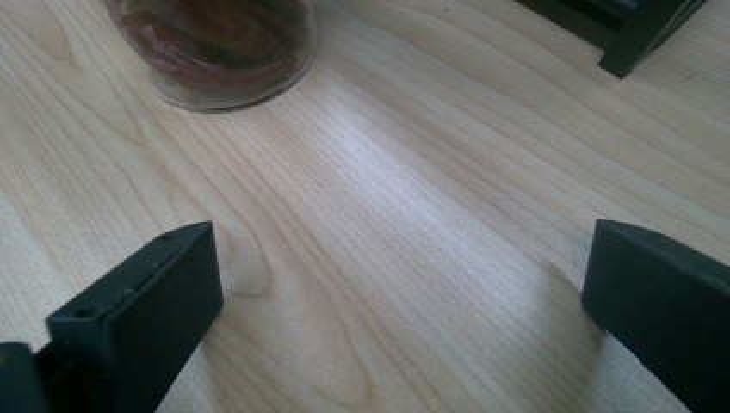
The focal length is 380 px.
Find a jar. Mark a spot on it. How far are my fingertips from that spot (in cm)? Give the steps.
Where the fingertips would meet: pixel (394, 228), depth ≈ 11.2 cm
Jar: pixel (226, 49), depth ≈ 11.0 cm
Forward = object depth - fingertip depth = 11.0 - 11.2 = -0.2 cm
Right of the fingertips ≈ -4.9 cm
Down from the fingertips ≈ -5.3 cm
Distance = √(forward² + right² + down²) = √((-0.2)² + (-4.9)² + (-5.3)²) = 7.2 cm
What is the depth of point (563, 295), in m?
0.096
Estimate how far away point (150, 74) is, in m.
0.122
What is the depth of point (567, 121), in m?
0.122
